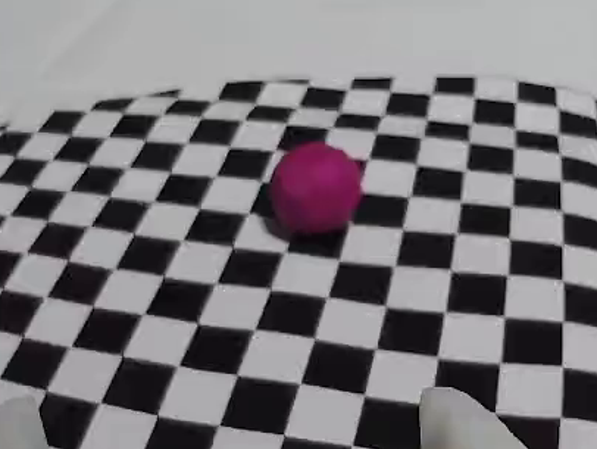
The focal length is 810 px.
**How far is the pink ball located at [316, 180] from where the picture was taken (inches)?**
11 inches

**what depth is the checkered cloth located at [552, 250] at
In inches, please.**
11 inches

